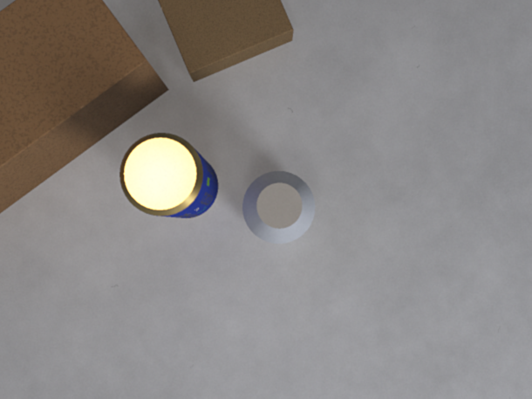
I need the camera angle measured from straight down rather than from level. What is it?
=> 2°.
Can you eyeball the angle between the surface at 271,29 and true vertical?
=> 90°.
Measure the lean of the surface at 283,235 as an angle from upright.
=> 30°.
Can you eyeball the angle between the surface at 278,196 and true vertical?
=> 90°.
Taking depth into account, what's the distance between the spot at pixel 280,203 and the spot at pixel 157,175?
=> 3 in.
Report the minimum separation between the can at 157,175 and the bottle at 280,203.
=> 1 in.
